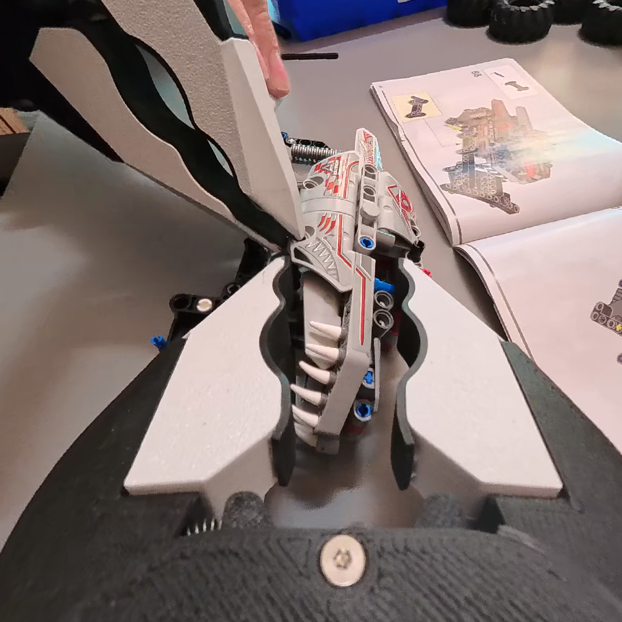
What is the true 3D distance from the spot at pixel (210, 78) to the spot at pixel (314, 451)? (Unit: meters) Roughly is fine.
0.14
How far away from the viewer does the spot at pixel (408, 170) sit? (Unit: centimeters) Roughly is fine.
26
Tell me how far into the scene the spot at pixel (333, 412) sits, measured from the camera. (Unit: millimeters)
125
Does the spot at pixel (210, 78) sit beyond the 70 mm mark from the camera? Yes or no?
yes
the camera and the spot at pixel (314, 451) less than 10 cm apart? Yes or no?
no
